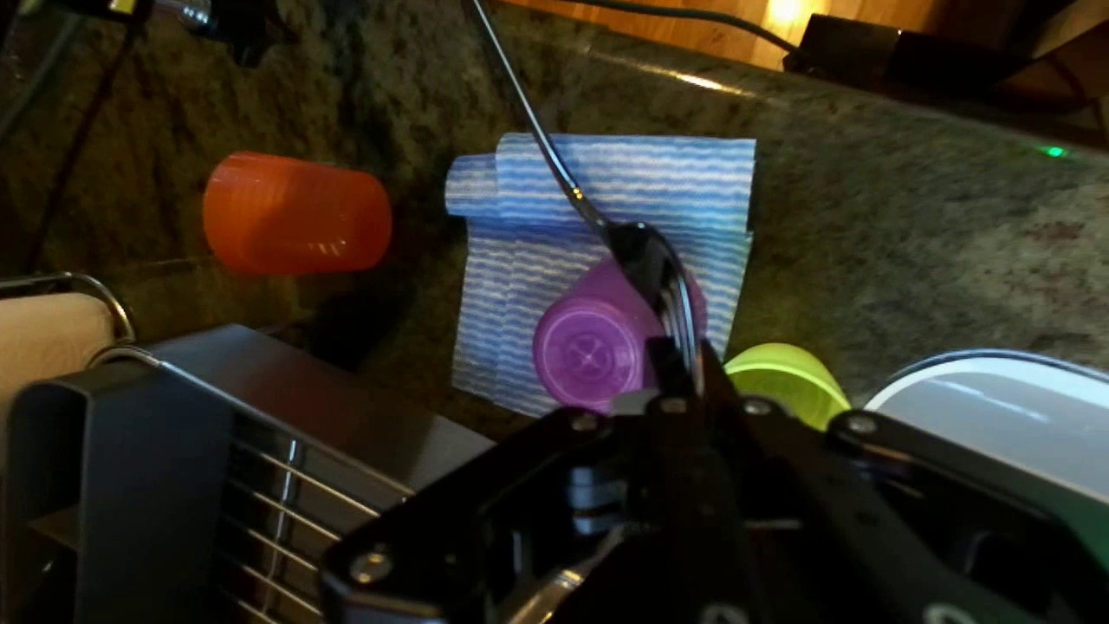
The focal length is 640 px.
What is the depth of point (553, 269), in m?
0.362
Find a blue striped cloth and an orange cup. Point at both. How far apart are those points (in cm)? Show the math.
Blue striped cloth: pixel (520, 321), depth ≈ 37.6 cm
Orange cup: pixel (295, 212), depth ≈ 35.7 cm
Offset in the image plane ≈ 14.0 cm
Depth offset = 37.6 − 35.7 = 1.9 cm
Distance = √(offset in the image plane² + depth offset²) = √(14.0² + 1.9²) = 14.1 cm
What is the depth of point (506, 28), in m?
0.354
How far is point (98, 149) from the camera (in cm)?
49.3
